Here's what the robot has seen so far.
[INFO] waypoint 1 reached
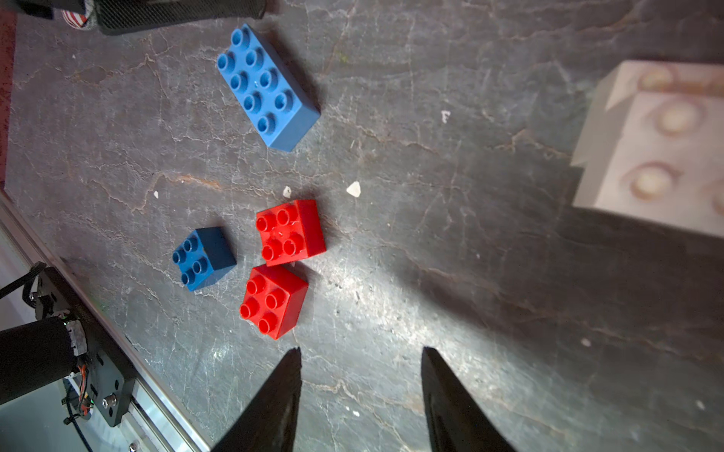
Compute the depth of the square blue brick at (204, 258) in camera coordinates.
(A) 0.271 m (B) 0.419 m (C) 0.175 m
(C) 0.175 m
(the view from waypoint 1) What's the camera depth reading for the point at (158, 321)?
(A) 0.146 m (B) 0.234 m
(B) 0.234 m
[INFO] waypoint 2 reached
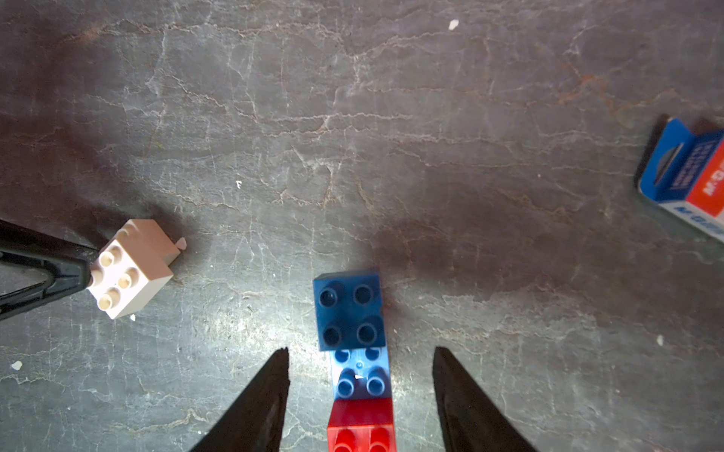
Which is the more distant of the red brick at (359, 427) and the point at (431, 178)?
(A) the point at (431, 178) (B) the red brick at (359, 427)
(A) the point at (431, 178)
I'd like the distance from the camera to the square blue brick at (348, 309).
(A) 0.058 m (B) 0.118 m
(B) 0.118 m
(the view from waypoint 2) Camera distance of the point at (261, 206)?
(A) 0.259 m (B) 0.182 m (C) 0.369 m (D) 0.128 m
(B) 0.182 m
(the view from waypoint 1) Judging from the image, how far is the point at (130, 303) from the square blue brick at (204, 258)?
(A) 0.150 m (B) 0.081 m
(A) 0.150 m
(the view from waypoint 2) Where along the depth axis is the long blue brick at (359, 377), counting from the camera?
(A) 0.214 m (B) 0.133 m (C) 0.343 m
(B) 0.133 m
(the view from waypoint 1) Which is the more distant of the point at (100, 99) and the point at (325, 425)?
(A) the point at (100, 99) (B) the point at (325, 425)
(A) the point at (100, 99)
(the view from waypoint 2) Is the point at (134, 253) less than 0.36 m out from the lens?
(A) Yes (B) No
(A) Yes
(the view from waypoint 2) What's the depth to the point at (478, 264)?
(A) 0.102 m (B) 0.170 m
(B) 0.170 m
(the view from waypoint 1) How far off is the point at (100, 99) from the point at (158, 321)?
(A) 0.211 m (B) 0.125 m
(A) 0.211 m
